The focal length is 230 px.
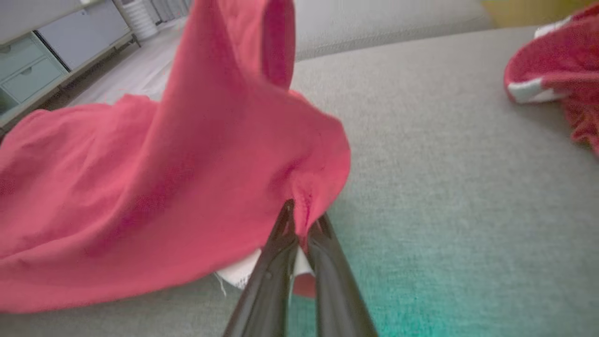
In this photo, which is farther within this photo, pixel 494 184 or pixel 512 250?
pixel 494 184

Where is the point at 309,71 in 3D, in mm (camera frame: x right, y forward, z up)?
(11, 257, 129)

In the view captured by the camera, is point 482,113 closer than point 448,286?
No

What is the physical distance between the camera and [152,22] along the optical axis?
2681 millimetres

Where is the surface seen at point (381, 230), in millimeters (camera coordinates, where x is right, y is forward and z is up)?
(42, 117, -23)

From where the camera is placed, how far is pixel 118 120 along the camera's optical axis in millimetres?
157

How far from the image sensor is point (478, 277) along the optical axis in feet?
0.32

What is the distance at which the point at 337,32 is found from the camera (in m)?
0.42

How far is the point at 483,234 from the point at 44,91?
2.53 m

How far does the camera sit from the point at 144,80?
163.3cm

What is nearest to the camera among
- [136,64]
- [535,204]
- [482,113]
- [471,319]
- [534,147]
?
[471,319]

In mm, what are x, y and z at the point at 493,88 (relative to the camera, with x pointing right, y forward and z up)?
(148, 170, 75)

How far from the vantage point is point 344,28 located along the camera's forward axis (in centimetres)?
41.9

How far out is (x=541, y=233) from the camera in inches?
3.98

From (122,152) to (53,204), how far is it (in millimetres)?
54

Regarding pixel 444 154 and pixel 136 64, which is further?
pixel 136 64

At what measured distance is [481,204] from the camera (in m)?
0.12

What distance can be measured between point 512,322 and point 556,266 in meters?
0.03

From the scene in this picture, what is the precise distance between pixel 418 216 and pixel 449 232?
0.01 m

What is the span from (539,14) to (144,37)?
3.50 m

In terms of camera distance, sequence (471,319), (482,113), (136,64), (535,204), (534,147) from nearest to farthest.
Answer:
(471,319)
(535,204)
(534,147)
(482,113)
(136,64)

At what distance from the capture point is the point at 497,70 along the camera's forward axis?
7.34 inches
